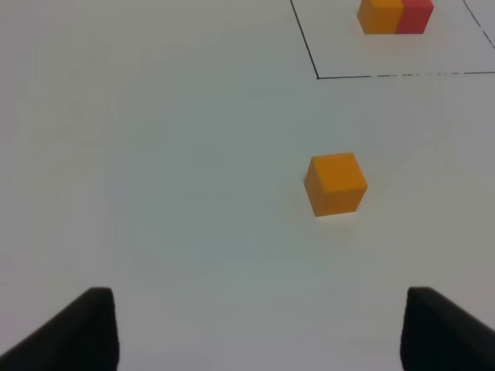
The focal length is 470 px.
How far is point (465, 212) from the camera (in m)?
0.397
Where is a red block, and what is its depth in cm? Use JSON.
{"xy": [416, 13], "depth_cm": 50.5}
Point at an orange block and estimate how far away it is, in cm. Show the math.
Position in the image: (336, 185)
Edges: (306, 187), (365, 180)
Size in the image = √((365 - 306)² + (187 - 180)²) = 59 px
Actual size ≈ 4.9 cm
Depth = focal length × actual size / size in the image = 470 × 4.9 / 59 = 39.0 cm
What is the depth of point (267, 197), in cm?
38.4
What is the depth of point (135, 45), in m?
0.465
